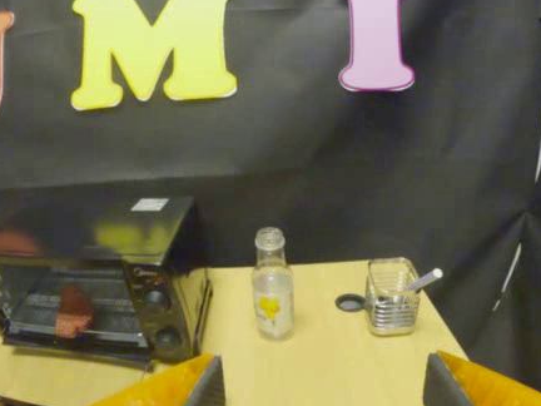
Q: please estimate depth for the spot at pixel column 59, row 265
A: Measured from the camera, the spot at pixel column 59, row 265 is 47.9 centimetres away.
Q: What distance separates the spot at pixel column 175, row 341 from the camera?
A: The spot at pixel column 175, row 341 lies at roughly 52.0 centimetres from the camera.
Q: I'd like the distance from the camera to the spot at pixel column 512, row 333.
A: In camera coordinates, the spot at pixel column 512, row 333 has a depth of 92.4 centimetres.
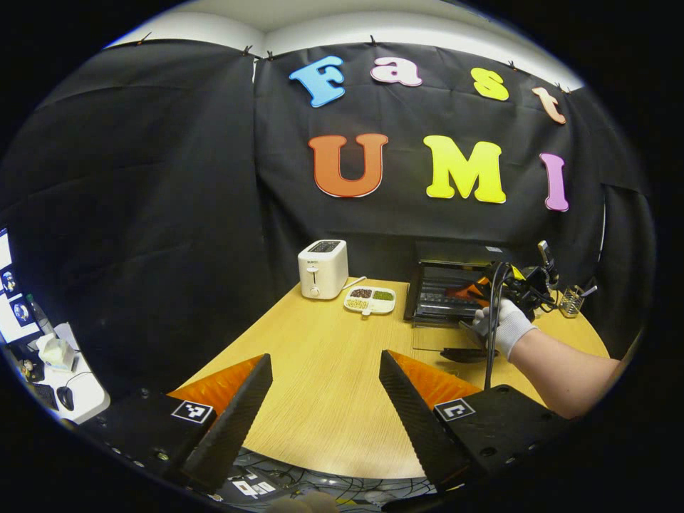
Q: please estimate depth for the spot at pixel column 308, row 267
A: Measured from the camera, the spot at pixel column 308, row 267 is 66.4 centimetres away.
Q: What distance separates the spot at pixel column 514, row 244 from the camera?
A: The spot at pixel column 514, row 244 lies at roughly 73.0 centimetres from the camera.
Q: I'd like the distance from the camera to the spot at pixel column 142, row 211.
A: In camera coordinates, the spot at pixel column 142, row 211 has a depth of 50.1 centimetres.
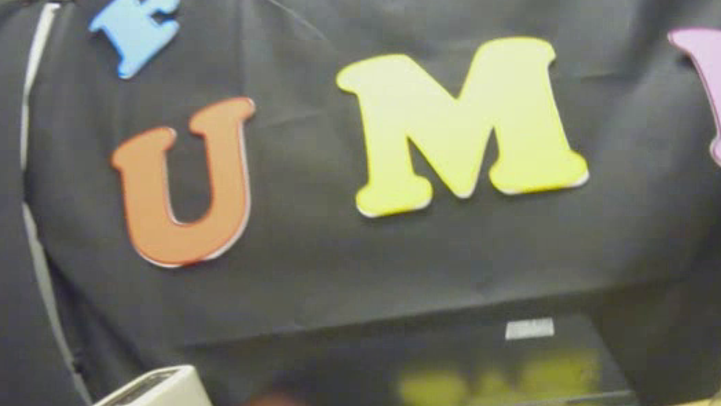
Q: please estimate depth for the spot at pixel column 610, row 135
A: Measured from the camera, the spot at pixel column 610, row 135 is 60.5 centimetres away.
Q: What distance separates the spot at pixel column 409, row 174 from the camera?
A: The spot at pixel column 409, row 174 lies at roughly 69.4 centimetres from the camera.
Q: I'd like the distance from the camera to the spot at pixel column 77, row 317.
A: In camera coordinates, the spot at pixel column 77, row 317 has a depth of 82.6 centimetres.
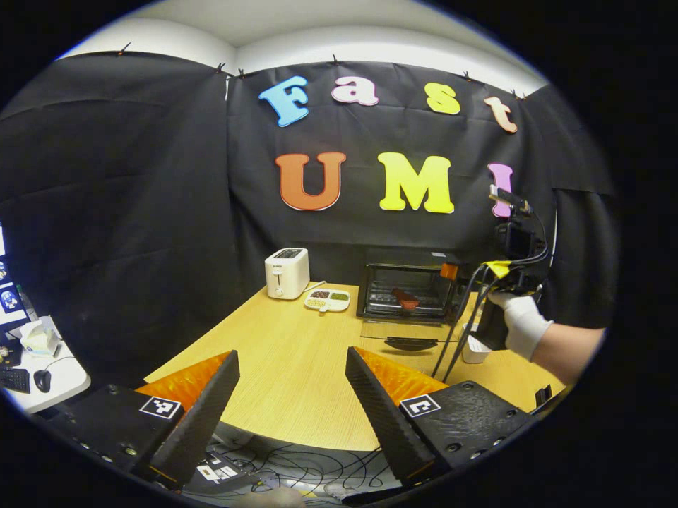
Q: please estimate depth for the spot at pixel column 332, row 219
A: Measured from the camera, the spot at pixel column 332, row 219 is 96.3 centimetres away.
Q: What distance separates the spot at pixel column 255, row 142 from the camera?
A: The spot at pixel column 255, row 142 lies at roughly 87.8 centimetres from the camera.
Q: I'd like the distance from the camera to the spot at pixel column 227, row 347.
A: In camera coordinates, the spot at pixel column 227, row 347 has a depth of 46.8 centimetres.
